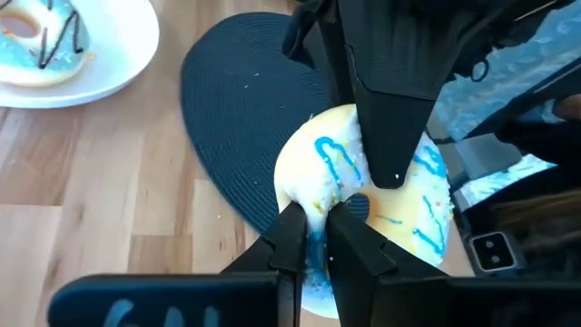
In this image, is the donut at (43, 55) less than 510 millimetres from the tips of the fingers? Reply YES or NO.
YES

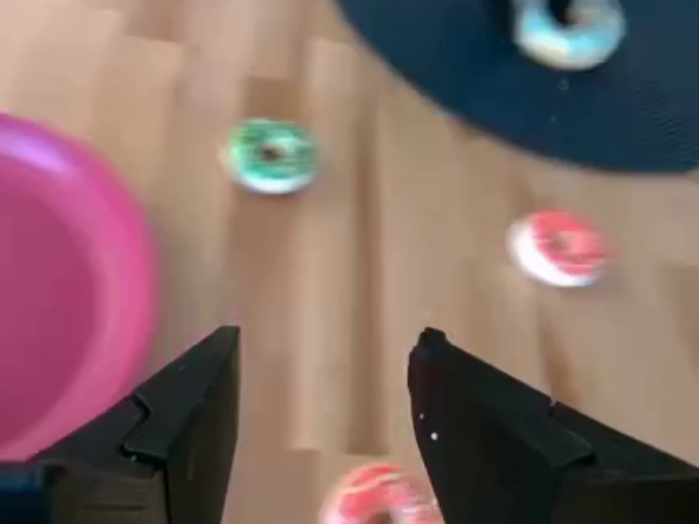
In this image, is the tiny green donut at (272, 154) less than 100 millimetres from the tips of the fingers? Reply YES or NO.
NO

